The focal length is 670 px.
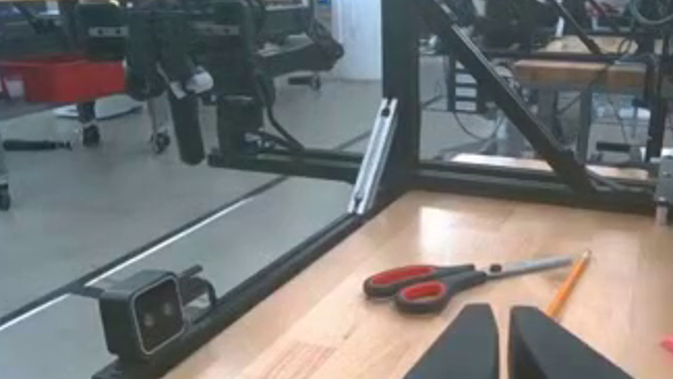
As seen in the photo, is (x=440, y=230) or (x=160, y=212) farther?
(x=160, y=212)

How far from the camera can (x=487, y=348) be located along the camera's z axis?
0.085 meters

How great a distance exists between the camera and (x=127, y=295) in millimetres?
437

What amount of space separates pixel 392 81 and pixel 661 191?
0.323 meters

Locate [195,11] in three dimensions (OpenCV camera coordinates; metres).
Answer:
(-0.160, -0.206, 0.837)

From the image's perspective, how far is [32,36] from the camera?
387.7 cm

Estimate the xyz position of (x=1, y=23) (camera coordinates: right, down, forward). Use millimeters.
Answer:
(-1690, -836, 3794)

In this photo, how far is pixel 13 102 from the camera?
3724 millimetres

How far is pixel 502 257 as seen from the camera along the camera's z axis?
23.69 inches

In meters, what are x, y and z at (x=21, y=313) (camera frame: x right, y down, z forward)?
(-1.030, 0.419, 2.378)

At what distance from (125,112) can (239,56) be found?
15.359ft

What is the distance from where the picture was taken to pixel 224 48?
33.75 inches

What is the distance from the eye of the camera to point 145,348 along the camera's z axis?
0.441m

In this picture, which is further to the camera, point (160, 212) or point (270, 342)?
point (160, 212)

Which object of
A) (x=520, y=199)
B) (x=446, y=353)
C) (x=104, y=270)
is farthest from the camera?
(x=104, y=270)

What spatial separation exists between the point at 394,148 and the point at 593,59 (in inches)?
52.36

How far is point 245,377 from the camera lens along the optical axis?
1.440 ft

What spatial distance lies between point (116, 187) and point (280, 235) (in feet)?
3.972

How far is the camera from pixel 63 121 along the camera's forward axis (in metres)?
4.908

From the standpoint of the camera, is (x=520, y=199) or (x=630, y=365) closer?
(x=630, y=365)

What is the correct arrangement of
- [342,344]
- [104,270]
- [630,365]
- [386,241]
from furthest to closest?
[104,270], [386,241], [342,344], [630,365]

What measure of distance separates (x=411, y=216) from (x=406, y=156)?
10.5cm

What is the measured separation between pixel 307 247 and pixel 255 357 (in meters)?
0.189
